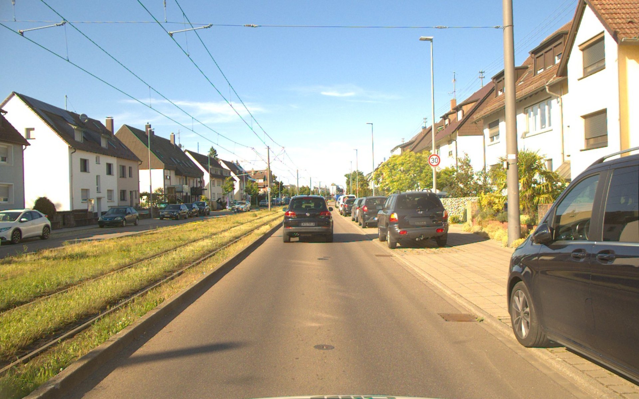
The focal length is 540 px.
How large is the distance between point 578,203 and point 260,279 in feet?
22.7

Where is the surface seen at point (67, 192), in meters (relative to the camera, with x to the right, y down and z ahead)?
(-23.82, -0.31, 49.84)

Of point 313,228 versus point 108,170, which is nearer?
point 313,228

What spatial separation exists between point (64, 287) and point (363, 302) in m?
5.56

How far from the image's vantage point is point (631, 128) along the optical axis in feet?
62.3

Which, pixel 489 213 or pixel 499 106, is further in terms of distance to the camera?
pixel 499 106

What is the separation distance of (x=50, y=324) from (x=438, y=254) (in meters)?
10.2

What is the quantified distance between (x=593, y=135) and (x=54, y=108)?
53016 mm

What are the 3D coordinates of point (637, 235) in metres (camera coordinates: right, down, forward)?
(2.20, 0.26, 3.77)

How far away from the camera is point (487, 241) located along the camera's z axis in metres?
16.9

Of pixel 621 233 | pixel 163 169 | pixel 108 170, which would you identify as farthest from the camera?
pixel 163 169

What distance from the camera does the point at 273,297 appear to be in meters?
8.74

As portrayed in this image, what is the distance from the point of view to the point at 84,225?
39324 mm

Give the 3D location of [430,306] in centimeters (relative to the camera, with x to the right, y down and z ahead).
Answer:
(159, 159, 814)

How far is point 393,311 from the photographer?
7.65m

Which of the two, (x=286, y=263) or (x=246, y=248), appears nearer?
(x=286, y=263)

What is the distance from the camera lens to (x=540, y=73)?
1173 inches

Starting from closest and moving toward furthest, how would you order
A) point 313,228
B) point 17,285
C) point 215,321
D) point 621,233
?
point 621,233, point 215,321, point 17,285, point 313,228

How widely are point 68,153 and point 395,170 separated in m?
30.1

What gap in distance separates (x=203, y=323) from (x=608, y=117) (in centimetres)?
1813

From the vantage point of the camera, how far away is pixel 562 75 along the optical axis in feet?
76.1

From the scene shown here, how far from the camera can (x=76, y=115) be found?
61977mm

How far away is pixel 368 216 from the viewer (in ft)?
87.1
